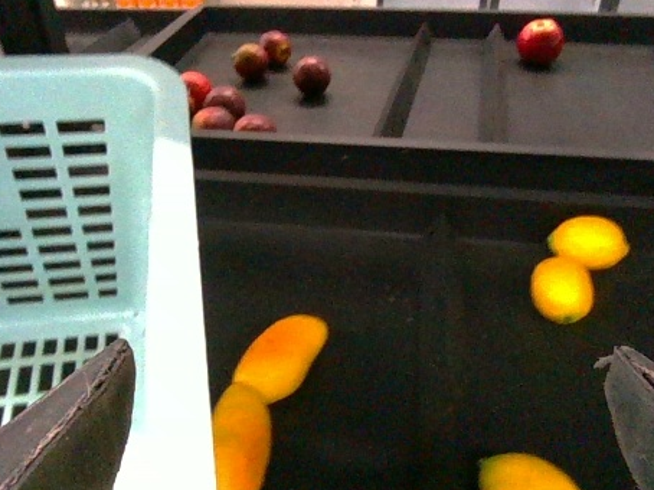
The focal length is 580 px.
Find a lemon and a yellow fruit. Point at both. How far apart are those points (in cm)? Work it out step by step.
Lemon: at (561, 280), depth ≈ 65.1 cm
Yellow fruit: at (589, 239), depth ≈ 69.8 cm
Difference across the image ≈ 7.2 cm
Depth difference = 69.8 - 65.1 = 4.7 cm
Straight-line distance = √(difference across the image² + depth difference²) = √(7.2² + 4.7²) = 8.6 cm
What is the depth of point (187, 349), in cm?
19.5
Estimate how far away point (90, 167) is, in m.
0.34
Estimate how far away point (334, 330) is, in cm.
63.4
